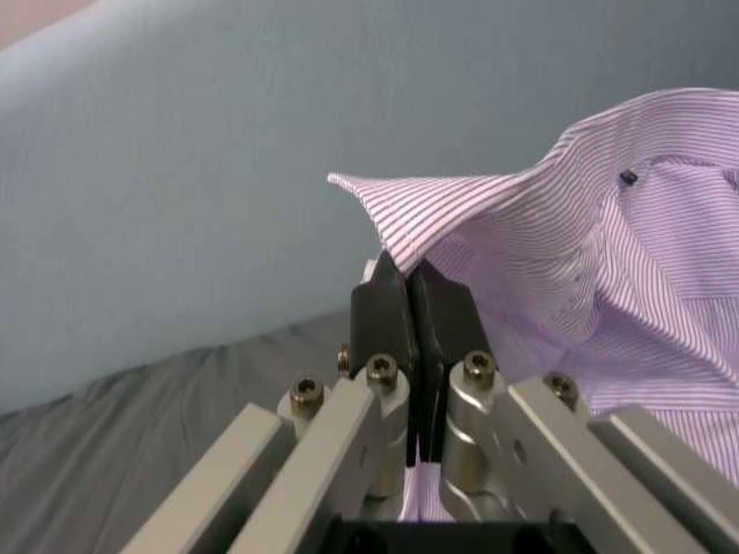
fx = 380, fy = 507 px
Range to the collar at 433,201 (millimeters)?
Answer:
128 mm
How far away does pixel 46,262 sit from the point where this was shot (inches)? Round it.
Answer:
22 in
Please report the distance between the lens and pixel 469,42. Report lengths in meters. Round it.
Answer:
0.43 m
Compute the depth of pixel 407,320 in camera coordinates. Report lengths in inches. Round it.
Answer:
4 in
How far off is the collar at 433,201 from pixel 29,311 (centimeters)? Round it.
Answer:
73 cm
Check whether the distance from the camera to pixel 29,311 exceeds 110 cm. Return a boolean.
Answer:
false
